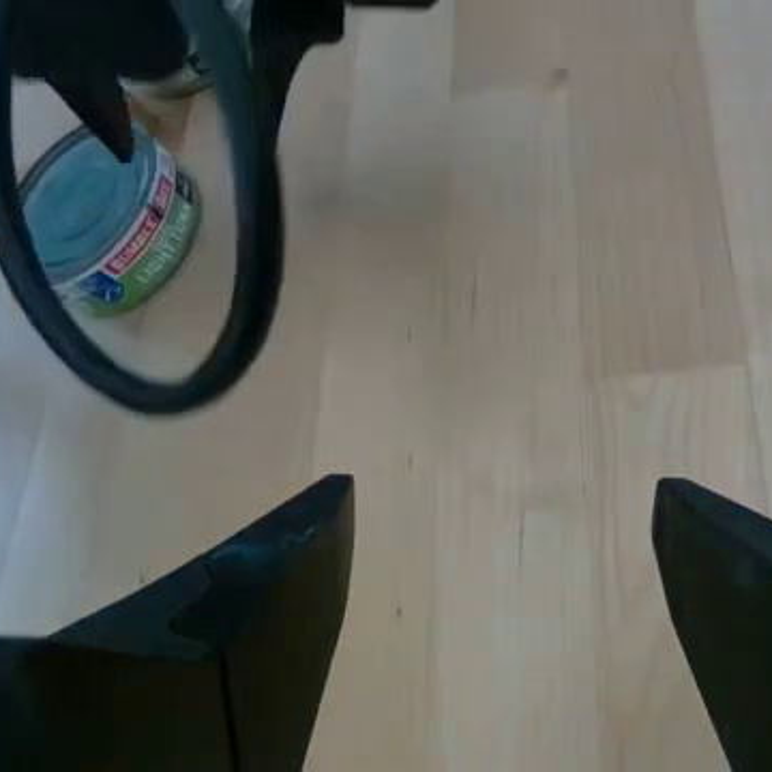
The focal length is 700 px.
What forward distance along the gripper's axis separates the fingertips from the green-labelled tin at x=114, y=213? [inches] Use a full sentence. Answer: Measured along the approach axis, the fingertips are short of the green-labelled tin at x=114, y=213 by 7.7 in.
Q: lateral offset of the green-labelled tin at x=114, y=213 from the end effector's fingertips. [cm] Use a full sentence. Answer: The lateral move that lines the hand up with the green-labelled tin at x=114, y=213 is 14.1 cm left.
